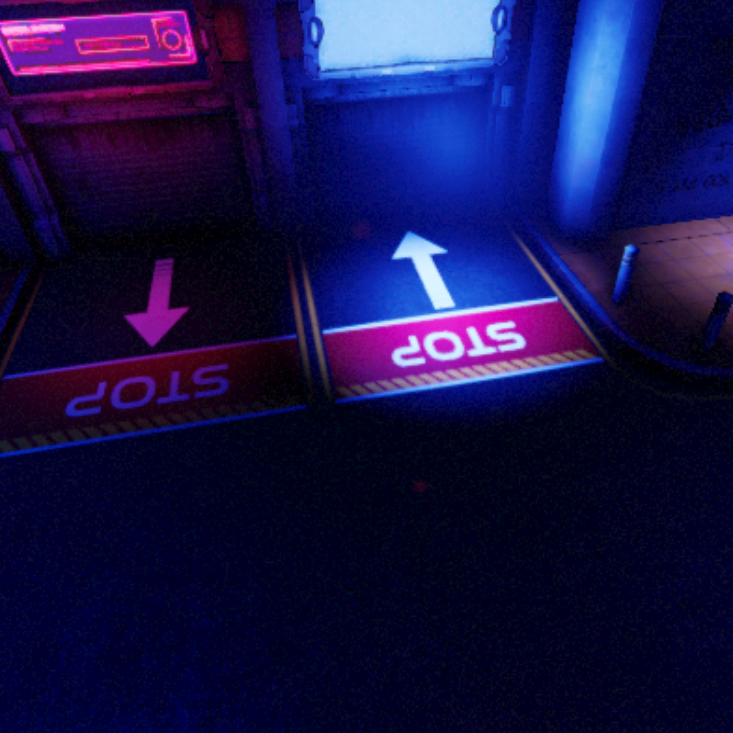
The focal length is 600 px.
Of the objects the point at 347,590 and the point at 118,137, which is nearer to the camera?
the point at 347,590

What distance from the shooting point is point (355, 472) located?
7989 millimetres

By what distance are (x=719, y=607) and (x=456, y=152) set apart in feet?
33.8

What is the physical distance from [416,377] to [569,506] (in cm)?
309

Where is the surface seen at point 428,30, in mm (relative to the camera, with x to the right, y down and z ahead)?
(1124, -5936, 10635)

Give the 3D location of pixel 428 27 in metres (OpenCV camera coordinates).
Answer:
(1.12, -5.98, 10.59)

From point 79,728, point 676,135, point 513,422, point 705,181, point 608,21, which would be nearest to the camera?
point 79,728

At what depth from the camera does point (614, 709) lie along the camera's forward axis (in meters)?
5.59

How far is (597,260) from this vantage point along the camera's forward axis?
11.4 metres

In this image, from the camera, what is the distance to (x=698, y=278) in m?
10.8

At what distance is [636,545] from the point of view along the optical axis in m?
6.91

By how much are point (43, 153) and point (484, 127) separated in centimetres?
887

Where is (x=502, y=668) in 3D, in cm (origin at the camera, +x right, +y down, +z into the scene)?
(140, 308, 595)

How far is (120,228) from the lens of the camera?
13091mm

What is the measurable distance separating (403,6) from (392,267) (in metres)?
4.48

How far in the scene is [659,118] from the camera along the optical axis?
10.8 metres

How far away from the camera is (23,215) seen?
1202 cm

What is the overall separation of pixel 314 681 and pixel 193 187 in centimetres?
1017

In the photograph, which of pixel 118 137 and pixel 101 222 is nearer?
pixel 118 137

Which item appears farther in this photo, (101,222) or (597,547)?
(101,222)

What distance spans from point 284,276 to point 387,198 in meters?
3.47

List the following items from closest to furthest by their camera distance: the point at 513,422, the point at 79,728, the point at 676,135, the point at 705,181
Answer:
the point at 79,728 → the point at 513,422 → the point at 676,135 → the point at 705,181

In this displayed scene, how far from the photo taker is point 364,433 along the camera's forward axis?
27.9 feet
